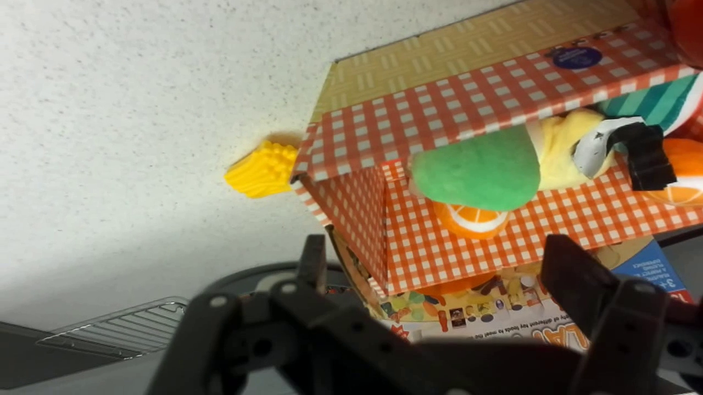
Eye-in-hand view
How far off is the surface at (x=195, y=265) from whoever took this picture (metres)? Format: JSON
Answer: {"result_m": 0.448}
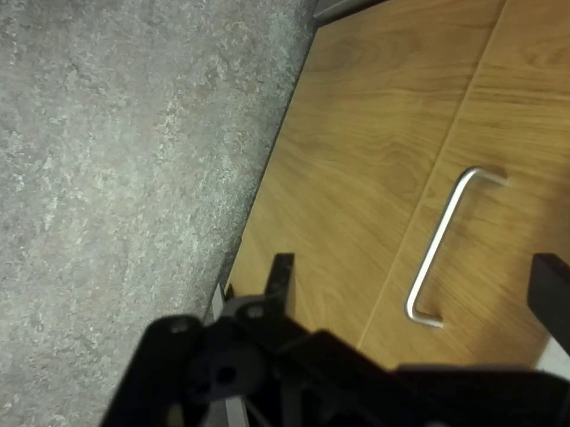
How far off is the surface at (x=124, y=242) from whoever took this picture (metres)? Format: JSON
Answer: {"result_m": 1.005}
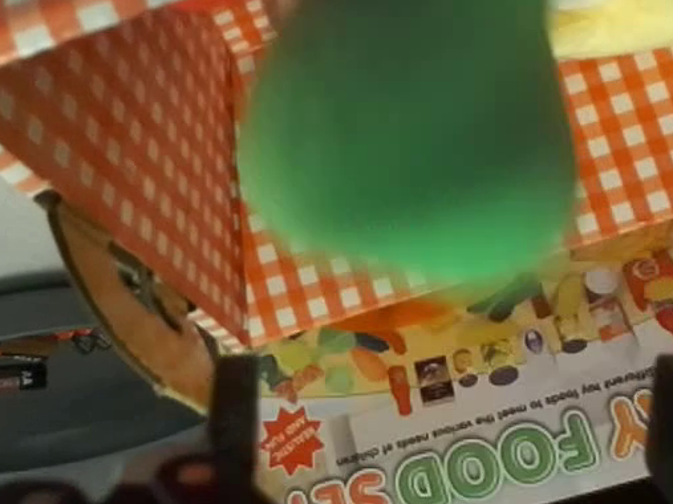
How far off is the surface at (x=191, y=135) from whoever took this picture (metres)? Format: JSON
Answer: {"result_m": 0.276}
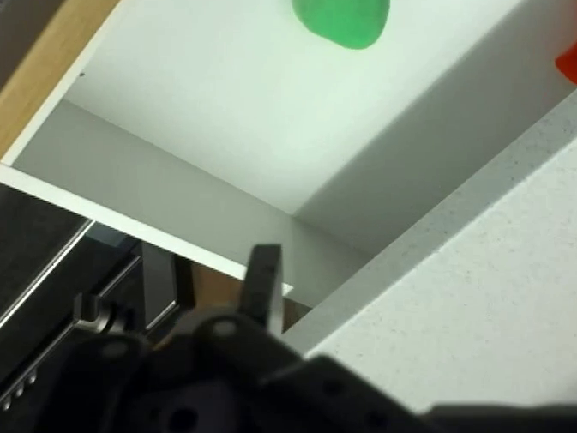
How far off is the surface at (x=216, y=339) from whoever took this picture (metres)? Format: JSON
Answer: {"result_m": 0.115}
